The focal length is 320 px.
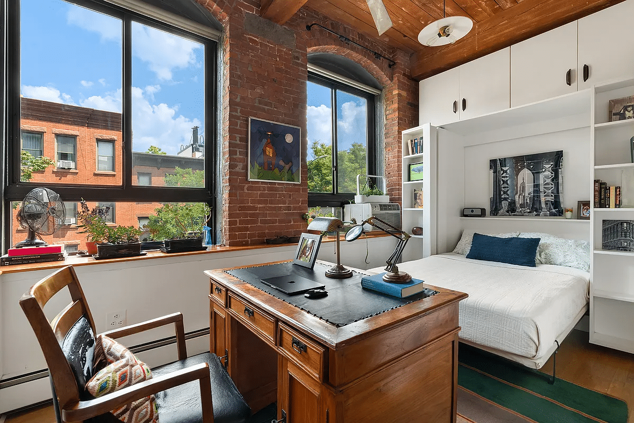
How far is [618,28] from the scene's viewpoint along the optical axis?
9.03 ft

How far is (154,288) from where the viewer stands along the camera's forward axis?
2320 millimetres

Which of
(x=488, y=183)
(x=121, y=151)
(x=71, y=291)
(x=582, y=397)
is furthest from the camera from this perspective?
(x=488, y=183)

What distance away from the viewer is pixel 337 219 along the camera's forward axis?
1.69 metres

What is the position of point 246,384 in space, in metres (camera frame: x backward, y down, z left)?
(-1.75, 0.96, 0.39)

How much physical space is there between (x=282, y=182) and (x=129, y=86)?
60.4 inches

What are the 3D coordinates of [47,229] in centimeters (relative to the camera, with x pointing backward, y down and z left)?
(-209, 12, 178)

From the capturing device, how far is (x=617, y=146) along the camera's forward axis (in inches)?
105

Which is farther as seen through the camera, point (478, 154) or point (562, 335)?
point (478, 154)

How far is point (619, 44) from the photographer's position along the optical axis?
2.75m

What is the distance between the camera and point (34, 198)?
2.03m

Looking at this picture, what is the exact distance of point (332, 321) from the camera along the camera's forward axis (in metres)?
1.12

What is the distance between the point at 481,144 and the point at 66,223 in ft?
14.3

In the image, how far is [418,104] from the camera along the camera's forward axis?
4.53 meters

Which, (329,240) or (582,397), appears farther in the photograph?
(329,240)

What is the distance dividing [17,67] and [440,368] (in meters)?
3.26

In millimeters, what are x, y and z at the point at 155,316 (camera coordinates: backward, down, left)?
(-2318, 772, 1191)

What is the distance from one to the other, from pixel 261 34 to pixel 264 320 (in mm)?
2785

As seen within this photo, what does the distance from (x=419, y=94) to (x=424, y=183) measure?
5.07 feet

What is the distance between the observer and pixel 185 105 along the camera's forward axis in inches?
115

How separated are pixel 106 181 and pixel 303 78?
2.13m

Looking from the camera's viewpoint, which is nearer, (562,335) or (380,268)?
(562,335)

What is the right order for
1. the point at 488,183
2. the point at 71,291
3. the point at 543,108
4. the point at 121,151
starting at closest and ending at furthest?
the point at 71,291, the point at 121,151, the point at 543,108, the point at 488,183
